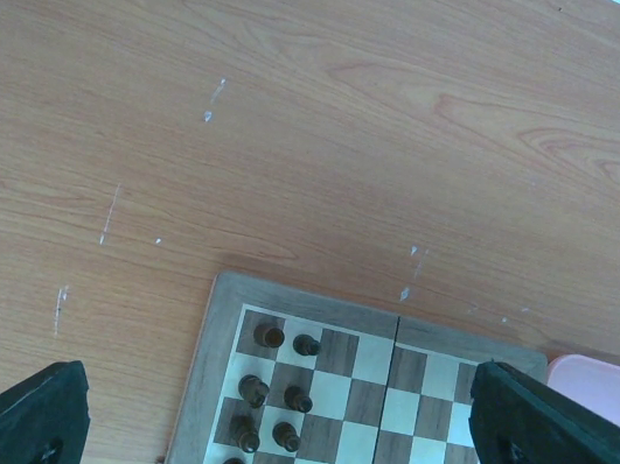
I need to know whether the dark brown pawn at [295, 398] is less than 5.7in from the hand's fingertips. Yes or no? no
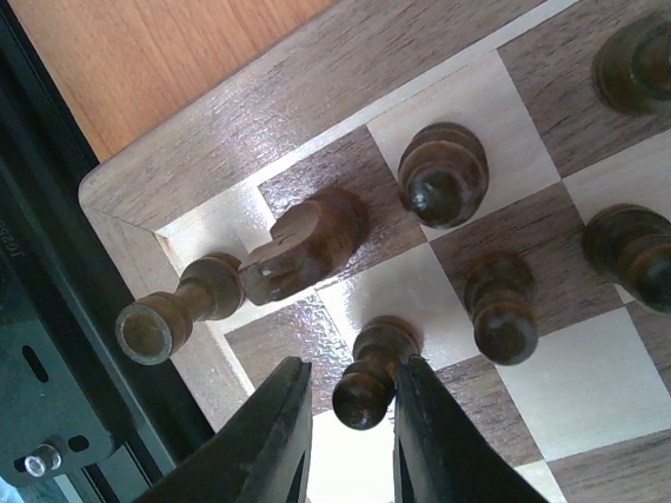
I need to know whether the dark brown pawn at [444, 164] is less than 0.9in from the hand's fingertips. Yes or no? no
